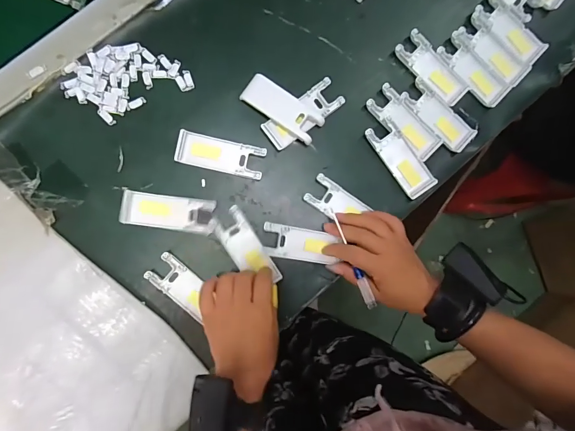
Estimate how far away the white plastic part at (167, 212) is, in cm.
42.8
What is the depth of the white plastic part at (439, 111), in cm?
46.2
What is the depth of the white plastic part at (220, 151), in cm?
43.5
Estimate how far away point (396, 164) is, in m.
0.447
